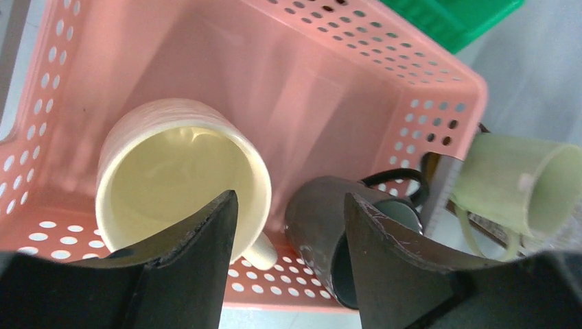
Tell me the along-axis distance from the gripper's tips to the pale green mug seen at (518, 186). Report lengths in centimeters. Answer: 6 cm
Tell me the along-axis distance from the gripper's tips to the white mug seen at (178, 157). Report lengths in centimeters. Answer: 7 cm
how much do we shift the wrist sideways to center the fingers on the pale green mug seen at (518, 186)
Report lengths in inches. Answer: Right by 7 in
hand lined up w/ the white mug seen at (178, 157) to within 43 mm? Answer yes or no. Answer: No
